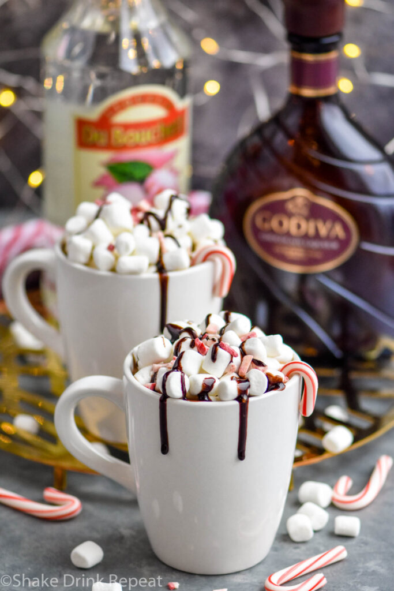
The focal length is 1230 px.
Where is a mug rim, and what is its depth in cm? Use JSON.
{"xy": [201, 403], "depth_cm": 61.2}
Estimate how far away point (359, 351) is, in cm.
85.1
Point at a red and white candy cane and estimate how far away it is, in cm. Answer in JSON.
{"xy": [308, 384], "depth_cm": 63.8}
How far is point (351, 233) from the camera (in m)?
0.805
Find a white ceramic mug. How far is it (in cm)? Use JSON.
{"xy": [197, 468], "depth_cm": 62.7}
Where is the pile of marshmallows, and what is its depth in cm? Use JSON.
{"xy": [205, 365], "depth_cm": 62.8}
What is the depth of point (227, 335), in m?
0.648
